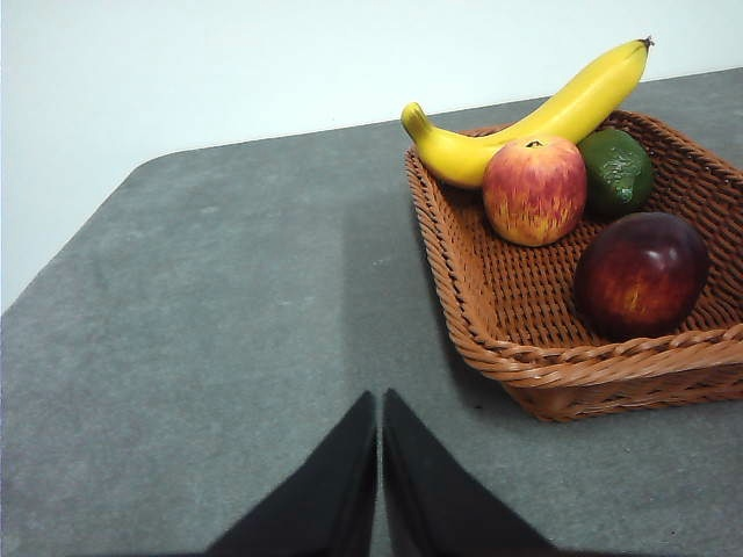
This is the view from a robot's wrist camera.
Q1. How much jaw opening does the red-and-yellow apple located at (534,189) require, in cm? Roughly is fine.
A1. 7 cm.

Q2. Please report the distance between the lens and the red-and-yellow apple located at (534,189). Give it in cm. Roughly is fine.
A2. 34 cm.

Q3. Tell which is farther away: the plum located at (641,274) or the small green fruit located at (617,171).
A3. The small green fruit.

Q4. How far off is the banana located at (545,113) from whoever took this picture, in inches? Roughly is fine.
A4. 16 in.

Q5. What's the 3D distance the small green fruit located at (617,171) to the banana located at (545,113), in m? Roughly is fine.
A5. 0.08 m.

